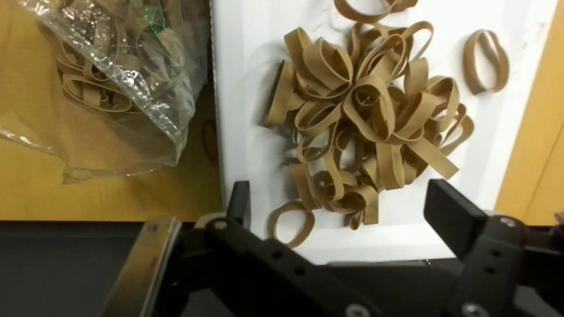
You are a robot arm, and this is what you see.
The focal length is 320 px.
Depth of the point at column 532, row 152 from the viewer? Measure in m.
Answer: about 0.496 m
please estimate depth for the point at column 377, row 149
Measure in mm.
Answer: about 268 mm
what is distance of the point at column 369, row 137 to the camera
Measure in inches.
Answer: about 10.1 in
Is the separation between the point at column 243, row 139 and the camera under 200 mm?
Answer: nope
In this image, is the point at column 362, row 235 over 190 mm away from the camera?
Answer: yep
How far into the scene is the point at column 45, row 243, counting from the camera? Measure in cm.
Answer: about 47.0 cm
